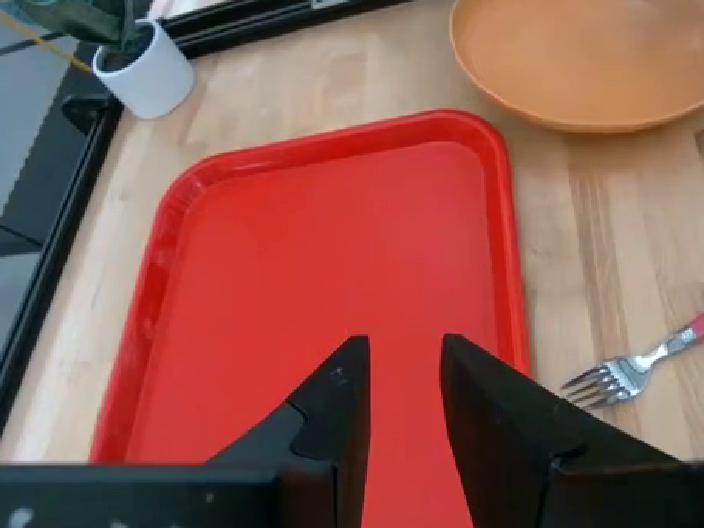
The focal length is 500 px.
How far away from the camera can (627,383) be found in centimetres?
31.9

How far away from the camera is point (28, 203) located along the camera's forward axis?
7.110 ft

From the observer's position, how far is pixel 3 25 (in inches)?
122.94

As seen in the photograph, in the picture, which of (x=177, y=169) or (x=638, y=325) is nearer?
(x=638, y=325)

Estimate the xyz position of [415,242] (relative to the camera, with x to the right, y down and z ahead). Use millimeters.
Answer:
(54, -18, 427)

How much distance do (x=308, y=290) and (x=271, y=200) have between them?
11.7cm

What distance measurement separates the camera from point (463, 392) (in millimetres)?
86

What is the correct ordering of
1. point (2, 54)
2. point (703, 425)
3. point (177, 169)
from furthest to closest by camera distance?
point (2, 54)
point (177, 169)
point (703, 425)

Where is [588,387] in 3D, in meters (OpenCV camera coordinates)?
(0.158, 0.083, 0.328)

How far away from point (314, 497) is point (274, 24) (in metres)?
0.664

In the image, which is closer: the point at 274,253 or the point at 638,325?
the point at 638,325

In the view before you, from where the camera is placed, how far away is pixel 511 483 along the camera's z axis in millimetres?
67

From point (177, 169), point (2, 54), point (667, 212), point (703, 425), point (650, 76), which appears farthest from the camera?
point (2, 54)

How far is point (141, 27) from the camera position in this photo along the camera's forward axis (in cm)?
61.0

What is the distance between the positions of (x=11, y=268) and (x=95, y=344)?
1988mm

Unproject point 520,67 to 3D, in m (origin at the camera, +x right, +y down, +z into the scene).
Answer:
(0.158, -0.184, 0.469)

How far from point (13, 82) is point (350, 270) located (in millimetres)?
3113

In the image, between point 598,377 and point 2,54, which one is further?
point 2,54

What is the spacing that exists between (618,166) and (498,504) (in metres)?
0.391

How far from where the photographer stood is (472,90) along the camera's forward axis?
484mm

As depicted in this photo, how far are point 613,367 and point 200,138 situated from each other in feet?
1.612

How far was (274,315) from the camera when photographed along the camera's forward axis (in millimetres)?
443

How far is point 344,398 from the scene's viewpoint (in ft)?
0.243
